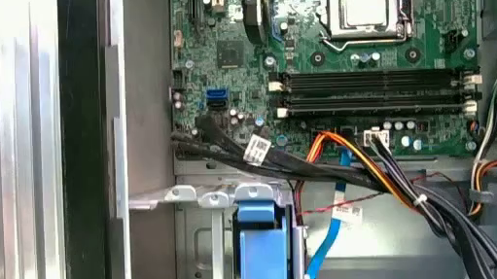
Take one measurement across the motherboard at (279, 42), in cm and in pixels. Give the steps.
True size: about 24.5 cm
Endpoints: (172, 42), (477, 42)
Size in pixels = 477 - 172 = 305 px
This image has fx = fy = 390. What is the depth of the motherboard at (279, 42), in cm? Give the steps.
Distance from the camera = focal length * true size / size in pixels = 390 * 24.5 / 305 = 31.3 cm
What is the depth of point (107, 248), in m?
0.17
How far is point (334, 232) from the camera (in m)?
0.30
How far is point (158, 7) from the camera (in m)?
0.30
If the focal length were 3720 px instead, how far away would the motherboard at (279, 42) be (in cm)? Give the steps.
Distance from the camera = focal length * true size / size in pixels = 3720 * 24.5 / 305 = 298.8 cm
